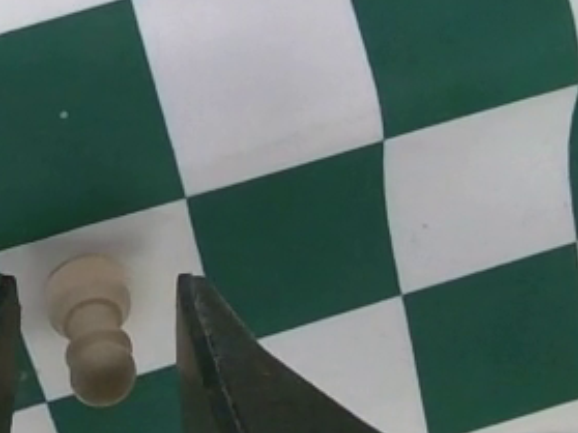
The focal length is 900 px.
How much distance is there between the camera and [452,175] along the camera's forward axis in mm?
178

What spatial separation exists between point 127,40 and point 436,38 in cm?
5.5

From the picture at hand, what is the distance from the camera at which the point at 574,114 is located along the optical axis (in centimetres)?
17.8

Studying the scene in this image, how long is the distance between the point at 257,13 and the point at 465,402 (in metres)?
0.095

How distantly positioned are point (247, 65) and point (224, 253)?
3.6cm

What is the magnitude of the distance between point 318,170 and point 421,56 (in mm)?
27

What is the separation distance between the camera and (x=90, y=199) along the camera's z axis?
0.158m

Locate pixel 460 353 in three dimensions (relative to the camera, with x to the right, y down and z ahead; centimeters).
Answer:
(3.4, 2.8, 19.4)

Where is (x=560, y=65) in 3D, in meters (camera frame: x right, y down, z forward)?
(0.048, -0.027, 0.170)

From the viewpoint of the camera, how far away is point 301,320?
182mm

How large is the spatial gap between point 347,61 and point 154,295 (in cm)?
5.6

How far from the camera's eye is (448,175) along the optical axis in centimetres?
17.7

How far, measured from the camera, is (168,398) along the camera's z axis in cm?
18.1

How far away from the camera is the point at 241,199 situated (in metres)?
0.167

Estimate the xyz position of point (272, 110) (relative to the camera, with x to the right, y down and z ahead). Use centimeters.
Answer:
(-0.3, -1.9, 16.1)

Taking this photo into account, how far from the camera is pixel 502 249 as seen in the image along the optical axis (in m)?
0.188

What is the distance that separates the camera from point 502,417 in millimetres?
203

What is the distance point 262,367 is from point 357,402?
0.307 feet
